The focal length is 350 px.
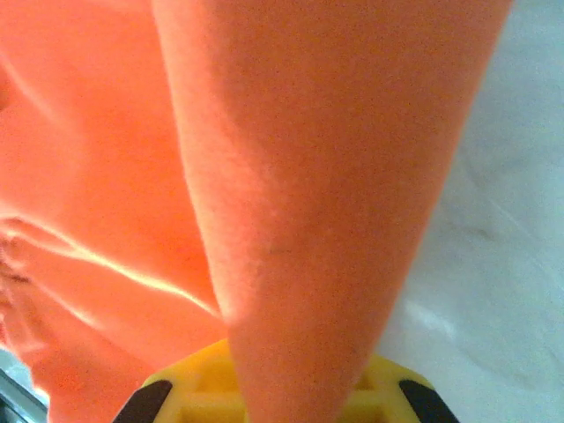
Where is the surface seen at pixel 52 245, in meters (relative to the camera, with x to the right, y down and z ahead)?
(-0.101, 0.015, 0.154)

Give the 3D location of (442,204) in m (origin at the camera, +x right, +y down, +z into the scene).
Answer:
(0.052, -0.003, 0.108)

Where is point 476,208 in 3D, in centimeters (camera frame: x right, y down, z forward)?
(6.0, -0.1, 10.4)

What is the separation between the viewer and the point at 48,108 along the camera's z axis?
13.2 centimetres

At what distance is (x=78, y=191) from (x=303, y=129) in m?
0.093

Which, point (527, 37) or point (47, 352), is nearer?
point (527, 37)

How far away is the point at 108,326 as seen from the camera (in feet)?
0.510

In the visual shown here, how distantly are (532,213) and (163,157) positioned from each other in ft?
0.394

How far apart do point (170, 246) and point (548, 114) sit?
12.4 cm

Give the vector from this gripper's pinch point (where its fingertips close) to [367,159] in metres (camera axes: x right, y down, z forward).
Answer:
(0.024, -0.050, 0.006)

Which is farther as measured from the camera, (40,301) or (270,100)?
(40,301)

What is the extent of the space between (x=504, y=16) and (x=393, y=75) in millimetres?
30

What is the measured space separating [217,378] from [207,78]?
7.7cm

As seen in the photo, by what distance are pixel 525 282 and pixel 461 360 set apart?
3.7 centimetres

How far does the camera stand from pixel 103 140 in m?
0.129

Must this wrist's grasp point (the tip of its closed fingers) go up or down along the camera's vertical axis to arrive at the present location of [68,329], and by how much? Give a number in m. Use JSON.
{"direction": "down", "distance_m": 0.022}

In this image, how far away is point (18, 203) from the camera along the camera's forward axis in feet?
0.467

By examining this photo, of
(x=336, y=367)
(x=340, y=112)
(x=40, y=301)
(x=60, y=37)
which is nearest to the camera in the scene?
(x=336, y=367)

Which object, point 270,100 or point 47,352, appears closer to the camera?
point 270,100

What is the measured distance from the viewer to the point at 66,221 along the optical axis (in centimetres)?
13.5

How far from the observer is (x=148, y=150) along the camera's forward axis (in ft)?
0.416

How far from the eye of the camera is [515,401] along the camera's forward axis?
0.117m

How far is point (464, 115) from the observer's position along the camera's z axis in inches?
3.84

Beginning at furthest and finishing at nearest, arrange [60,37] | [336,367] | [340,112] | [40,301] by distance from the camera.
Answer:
[40,301], [60,37], [340,112], [336,367]

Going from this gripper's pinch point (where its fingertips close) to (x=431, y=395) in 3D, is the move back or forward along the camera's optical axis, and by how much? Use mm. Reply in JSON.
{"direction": "back", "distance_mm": 35}

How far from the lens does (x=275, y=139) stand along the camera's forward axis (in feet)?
0.320

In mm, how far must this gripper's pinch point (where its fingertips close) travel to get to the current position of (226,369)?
25
